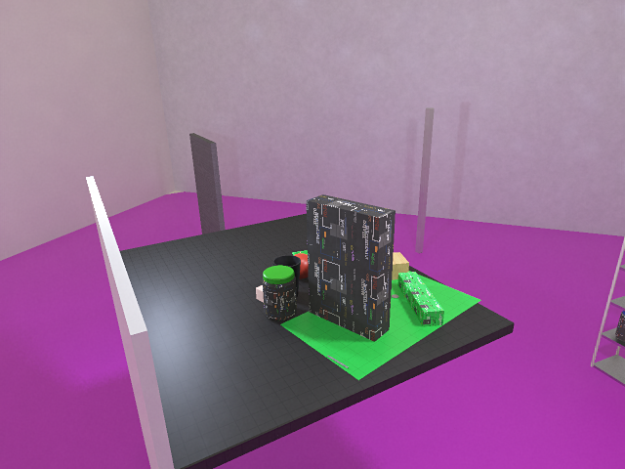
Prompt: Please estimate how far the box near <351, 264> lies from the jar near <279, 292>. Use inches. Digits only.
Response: 7.3

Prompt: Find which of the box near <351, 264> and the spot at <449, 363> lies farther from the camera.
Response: spot at <449, 363>

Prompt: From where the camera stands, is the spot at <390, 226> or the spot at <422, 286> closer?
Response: spot at <390, 226>

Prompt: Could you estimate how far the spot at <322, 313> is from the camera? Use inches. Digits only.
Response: 39.7

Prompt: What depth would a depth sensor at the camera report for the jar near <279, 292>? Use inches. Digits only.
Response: 38.4

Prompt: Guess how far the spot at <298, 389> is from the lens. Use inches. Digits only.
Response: 31.4

